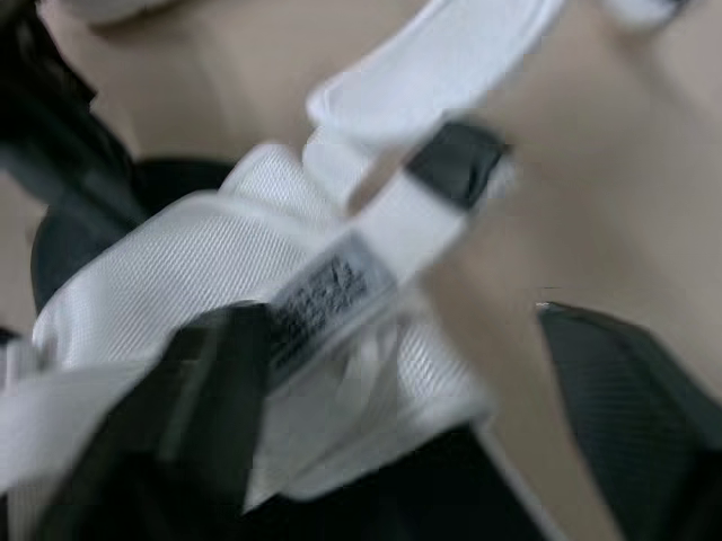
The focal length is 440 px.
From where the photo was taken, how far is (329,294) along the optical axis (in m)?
0.095

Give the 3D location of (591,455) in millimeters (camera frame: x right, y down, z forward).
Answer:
(43, 34, 81)

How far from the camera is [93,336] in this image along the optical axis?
0.369ft

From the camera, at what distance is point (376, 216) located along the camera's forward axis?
0.103m

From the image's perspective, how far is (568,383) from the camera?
9.1 cm

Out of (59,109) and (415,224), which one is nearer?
(415,224)

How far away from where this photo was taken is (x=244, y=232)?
0.410 feet

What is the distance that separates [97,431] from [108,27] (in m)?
0.252

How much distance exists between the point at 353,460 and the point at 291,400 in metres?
0.019

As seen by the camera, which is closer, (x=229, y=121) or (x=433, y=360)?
(x=433, y=360)

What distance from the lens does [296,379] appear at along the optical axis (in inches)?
3.69

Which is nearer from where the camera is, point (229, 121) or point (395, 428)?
point (395, 428)

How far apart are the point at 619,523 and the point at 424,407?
0.130 ft

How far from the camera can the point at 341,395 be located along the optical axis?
101mm

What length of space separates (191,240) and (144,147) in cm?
10.4

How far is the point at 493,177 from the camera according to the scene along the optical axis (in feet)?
0.319

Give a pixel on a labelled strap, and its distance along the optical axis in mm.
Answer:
(340, 277), 96 mm

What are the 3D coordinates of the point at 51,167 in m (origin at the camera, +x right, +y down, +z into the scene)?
(-0.094, -0.032, 0.132)
